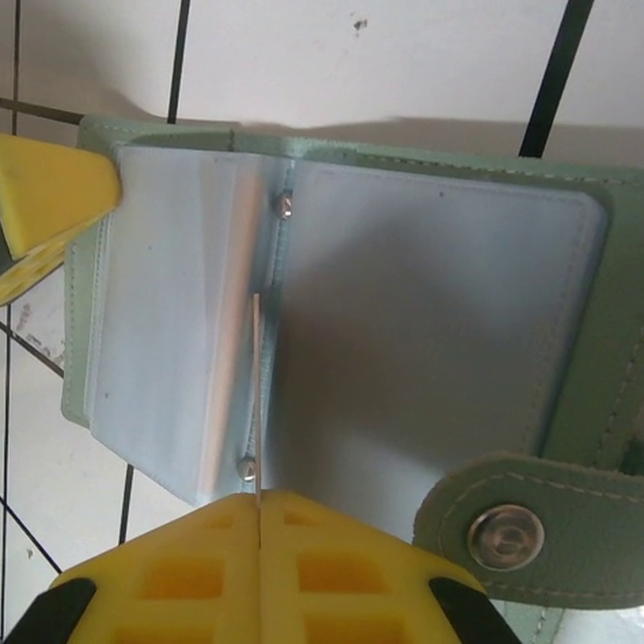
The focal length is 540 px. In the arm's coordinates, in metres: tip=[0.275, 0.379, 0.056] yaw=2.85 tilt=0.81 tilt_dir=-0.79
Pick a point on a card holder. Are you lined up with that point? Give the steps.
Card holder: at (629, 264)
Where the gripper would land if lowered vertically: (352, 472)
Gap right in the picture: about 0.047 m
Gap up in the picture: about 0.043 m
Picture right, in the arm's axes = (cos(yaw), sin(yaw)) = (cos(2.85), sin(2.85)) = (-0.958, 0.287)
Picture up, in the arm's axes = (-sin(yaw), cos(yaw)) = (-0.287, -0.958)
Move = gap right * picture right + gap up * picture up = 0.047 * (-0.958, 0.287) + 0.043 * (-0.287, -0.958) = (-0.057, -0.028) m
Goal = tip + move = (0.275, 0.379) + (-0.057, -0.028) = (0.218, 0.351) m
Distance to move = sqrt((-0.057)^2 + (-0.028)^2) = 0.064 m
Lined up (within 0.02 m)? 0.064 >= 0.02, so no
